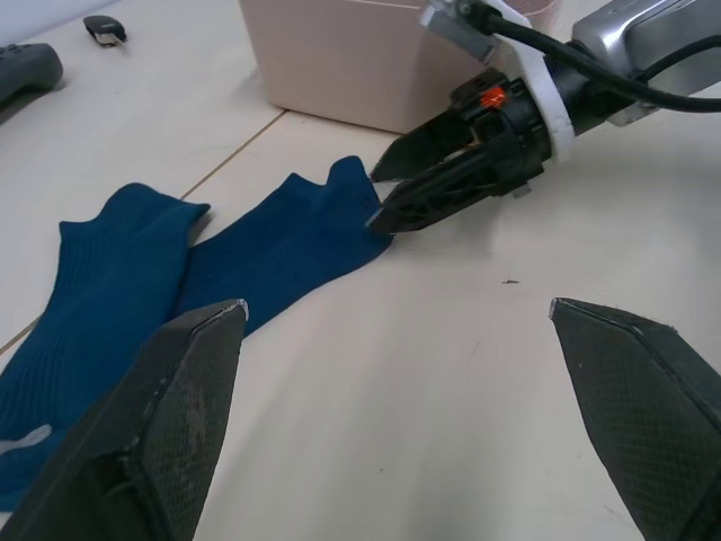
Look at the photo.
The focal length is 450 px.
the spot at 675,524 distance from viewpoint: 62 mm
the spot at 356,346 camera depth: 222 mm
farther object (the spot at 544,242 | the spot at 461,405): The spot at 544,242
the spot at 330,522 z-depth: 169 mm
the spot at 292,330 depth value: 230 mm
